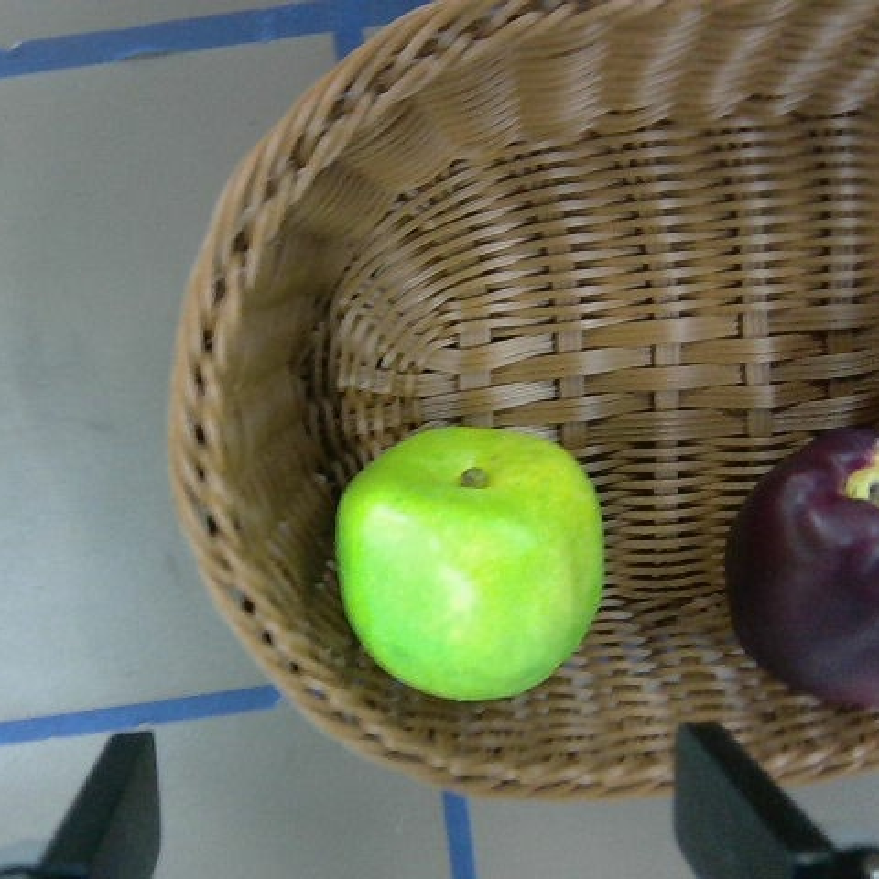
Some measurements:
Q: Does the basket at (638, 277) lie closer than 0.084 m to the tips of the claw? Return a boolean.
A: False
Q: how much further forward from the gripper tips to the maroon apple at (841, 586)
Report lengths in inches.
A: 3.6 in.
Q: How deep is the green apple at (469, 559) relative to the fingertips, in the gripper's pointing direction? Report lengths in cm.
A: 7.8 cm.
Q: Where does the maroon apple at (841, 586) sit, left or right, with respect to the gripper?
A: Right.
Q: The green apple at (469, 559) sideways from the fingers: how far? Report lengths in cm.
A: 2.2 cm right.
